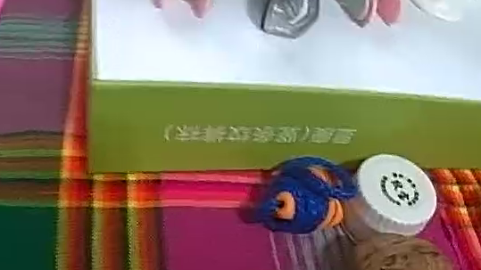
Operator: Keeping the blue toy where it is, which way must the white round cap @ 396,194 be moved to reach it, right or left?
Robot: left
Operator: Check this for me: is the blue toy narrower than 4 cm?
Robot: yep
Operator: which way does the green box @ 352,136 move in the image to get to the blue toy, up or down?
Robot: down
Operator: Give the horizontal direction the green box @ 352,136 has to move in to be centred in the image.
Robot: left
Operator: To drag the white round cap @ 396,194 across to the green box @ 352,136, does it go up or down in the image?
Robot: up
